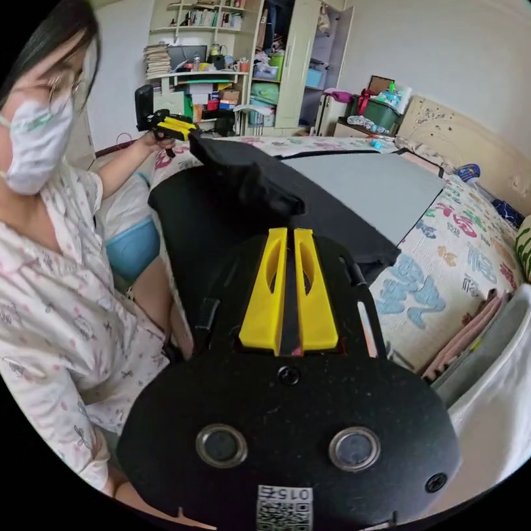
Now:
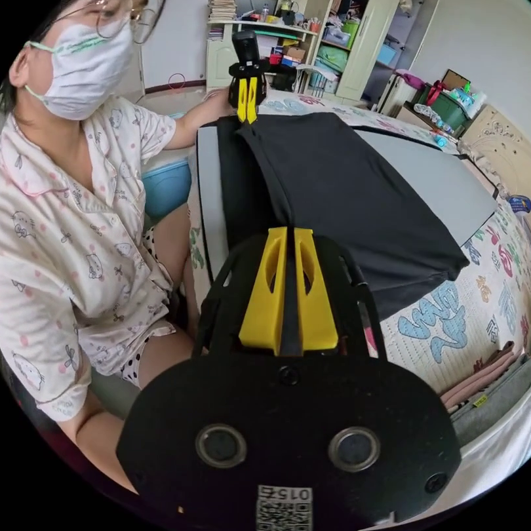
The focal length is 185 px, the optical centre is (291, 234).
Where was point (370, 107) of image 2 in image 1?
[308, 131]
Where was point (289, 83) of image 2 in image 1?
[230, 125]
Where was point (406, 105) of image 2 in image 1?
[340, 120]
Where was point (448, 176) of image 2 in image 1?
[389, 173]
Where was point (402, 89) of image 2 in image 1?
[334, 107]
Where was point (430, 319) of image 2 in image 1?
[399, 295]
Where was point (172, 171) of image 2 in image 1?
[137, 231]
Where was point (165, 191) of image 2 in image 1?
[135, 251]
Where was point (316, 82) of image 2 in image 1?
[255, 119]
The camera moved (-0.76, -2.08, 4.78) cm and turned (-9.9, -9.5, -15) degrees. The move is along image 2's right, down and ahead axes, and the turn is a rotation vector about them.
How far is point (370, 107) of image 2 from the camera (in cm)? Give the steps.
Same point in image 1: (308, 131)
Lens distortion: too large to triangulate
Estimated depth: about 208.8 cm
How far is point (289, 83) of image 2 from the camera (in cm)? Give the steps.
Same point in image 1: (230, 125)
Lens distortion: too large to triangulate
Estimated depth: about 171.4 cm
